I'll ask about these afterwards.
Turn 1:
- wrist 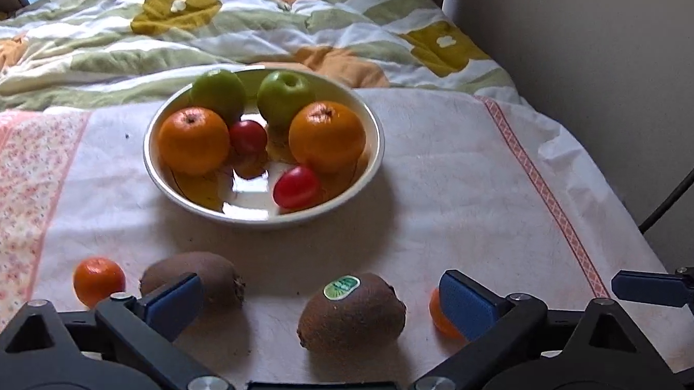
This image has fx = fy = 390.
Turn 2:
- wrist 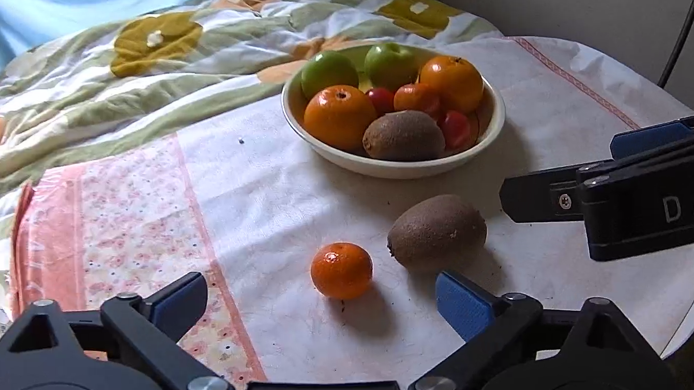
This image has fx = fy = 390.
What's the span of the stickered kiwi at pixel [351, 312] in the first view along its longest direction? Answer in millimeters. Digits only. 63
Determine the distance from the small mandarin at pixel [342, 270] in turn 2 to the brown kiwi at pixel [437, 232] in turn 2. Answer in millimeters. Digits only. 62
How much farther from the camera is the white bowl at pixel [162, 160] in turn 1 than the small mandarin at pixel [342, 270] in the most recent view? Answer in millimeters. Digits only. 74
